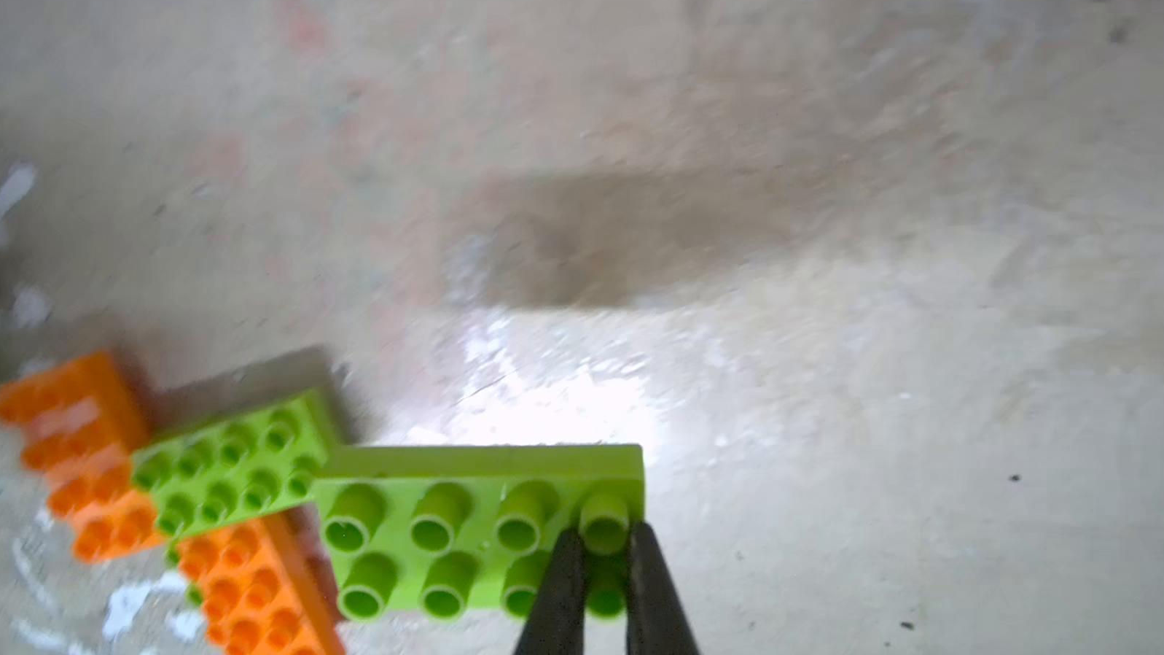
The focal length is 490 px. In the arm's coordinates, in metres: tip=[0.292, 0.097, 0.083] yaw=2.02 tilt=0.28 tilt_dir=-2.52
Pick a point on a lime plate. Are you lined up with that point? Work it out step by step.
Lime plate: at (449, 519)
Spot straight below the gripper: (615, 388)
Error right in the image ≈ -0.029 m
Error up in the image ≈ 0.007 m (as if seen from straight overhead; perspective puts the point's pixel below the landing spot)
Image right, in the arm's axes = (cos(yaw), sin(yaw)) = (cos(2.02), sin(2.02)) = (-0.434, 0.901)
Image up, in the arm's axes = (-sin(yaw), cos(yaw)) = (-0.901, -0.434)
Move = error right · image right + error up · image up = -0.029 · (-0.434, 0.901) + 0.007 · (-0.901, -0.434) = (0.006, -0.029) m
Target = tip + move = (0.292, 0.097) + (0.006, -0.029) = (0.298, 0.068) m
Length of the move = √(0.006² + (-0.029)²) = 0.030 m
Lined up (within 0.02 m)? 0.030 ≥ 0.02, so no
